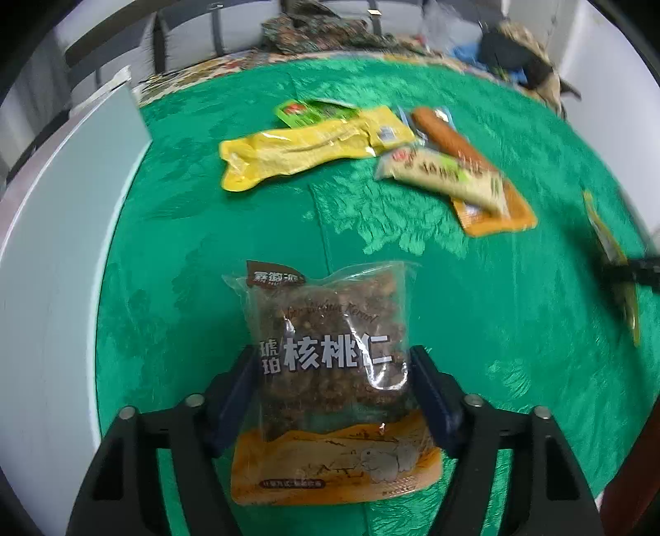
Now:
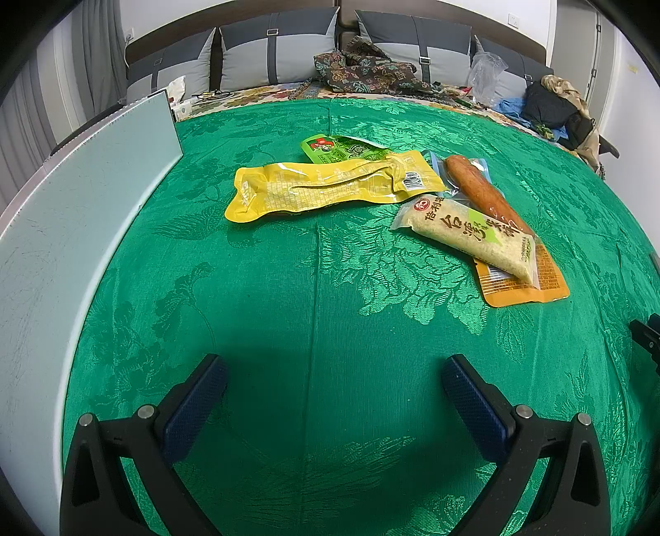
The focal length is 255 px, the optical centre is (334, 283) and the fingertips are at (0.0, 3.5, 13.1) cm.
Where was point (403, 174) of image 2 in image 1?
[377, 129]
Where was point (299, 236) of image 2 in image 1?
[295, 195]
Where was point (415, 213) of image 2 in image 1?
[395, 164]
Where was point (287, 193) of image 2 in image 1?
[279, 159]
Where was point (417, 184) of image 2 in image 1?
[391, 137]
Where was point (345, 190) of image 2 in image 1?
[329, 150]
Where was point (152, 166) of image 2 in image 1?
[127, 157]
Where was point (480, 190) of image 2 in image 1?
[448, 137]
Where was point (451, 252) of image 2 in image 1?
[429, 194]
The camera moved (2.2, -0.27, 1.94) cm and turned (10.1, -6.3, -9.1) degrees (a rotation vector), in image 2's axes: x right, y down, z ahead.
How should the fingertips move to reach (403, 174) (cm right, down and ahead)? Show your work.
In image 1: (377, 129)
Lens distortion: too large to triangulate
Depth ≈ 17.9 cm
Right of the camera ≈ 5.4 cm
Down from the camera ≈ -8.5 cm
From the fingertips = (right, down, depth) - fingertips = (5.4, -8.5, 17.9) - (0.0, 3.5, 13.1) = (5.4, -12.0, 4.8) cm
Between the fingers? no
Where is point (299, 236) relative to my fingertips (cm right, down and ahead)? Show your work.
In image 1: (295, 195)
Lens distortion: small
With the camera's turn undone = (295, 195) rotated by (-10.1, 6.3, 9.1) degrees = (335, 241)
Parallax in x = 335 - 299 = 36 px
Pixels from centre = 335 - 334 = 1 px
Depth = (focal length · move right - pixels from centre · move ahead) / parallax = (255 · 2.2 - 1 · 1.94) / 36 = (561 - 1.94) / 36 = 559.06 / 36 = 15.5 cm
Right of the camera = (x - centre x) · depth / focal length = (299 - 334) · 15.5 / 255 = -2.1 cm
Down from the camera = (y - centre y) · depth / focal length = (236 - 283) · 15.5 / 255 = -2.9 cm
From the fingertips = (right, down, depth) - fingertips = (-2.1, -2.9, 15.5) - (0.0, 3.5, 13.1) = (-2.1, -6.4, 2.4) cm
Between the fingers? no
